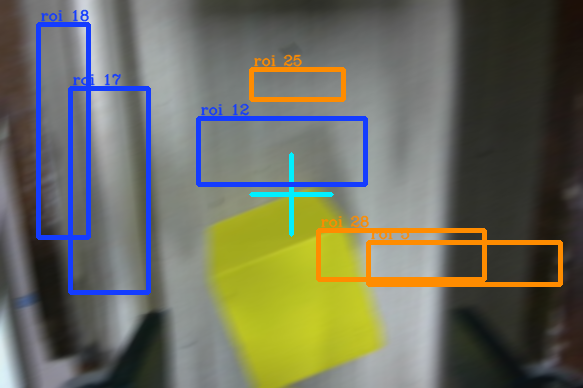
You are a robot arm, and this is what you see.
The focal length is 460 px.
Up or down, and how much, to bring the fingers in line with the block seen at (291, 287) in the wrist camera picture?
Up 1.3 centimeters
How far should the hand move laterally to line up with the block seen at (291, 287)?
Left 0.5 centimeters
